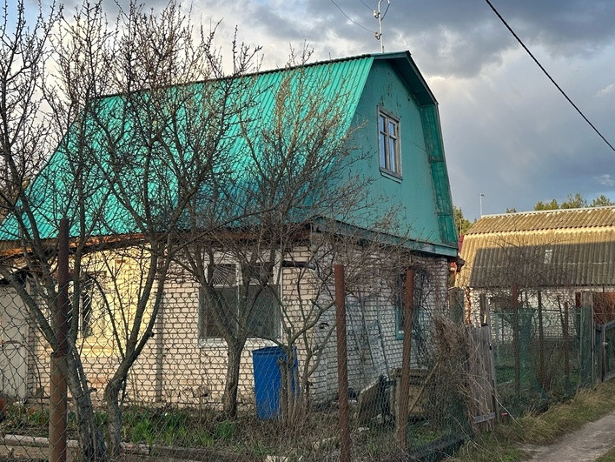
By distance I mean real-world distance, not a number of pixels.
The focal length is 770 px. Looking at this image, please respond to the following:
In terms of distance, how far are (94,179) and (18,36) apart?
1583 millimetres

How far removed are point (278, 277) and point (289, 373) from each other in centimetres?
294

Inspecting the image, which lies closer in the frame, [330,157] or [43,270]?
[43,270]

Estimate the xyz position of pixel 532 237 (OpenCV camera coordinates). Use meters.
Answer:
(11.06, 0.30, 37.48)

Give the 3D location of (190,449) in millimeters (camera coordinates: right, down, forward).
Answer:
(-1139, 2138, 7654)

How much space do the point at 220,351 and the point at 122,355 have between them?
5410 millimetres

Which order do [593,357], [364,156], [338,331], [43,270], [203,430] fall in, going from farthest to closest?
[593,357] → [364,156] → [203,430] → [43,270] → [338,331]

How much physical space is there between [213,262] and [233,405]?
1.96m

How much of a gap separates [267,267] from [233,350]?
1298 millimetres

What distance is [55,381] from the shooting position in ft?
13.1

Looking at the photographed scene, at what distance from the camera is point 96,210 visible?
323 inches

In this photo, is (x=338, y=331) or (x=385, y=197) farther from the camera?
(x=385, y=197)

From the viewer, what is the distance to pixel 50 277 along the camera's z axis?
300 inches

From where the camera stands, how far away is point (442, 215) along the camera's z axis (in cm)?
1964

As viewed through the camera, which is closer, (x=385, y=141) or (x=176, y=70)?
(x=176, y=70)

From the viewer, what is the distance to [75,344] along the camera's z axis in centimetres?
713

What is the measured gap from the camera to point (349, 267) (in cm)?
1049

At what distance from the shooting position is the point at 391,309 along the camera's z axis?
16.1 meters

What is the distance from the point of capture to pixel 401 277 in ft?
43.4

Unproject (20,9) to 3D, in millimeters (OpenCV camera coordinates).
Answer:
(-2637, -2041, 7247)

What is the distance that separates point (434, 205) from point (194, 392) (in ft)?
30.5

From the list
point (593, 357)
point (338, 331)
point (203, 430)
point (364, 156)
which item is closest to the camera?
point (338, 331)

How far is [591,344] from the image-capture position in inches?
620
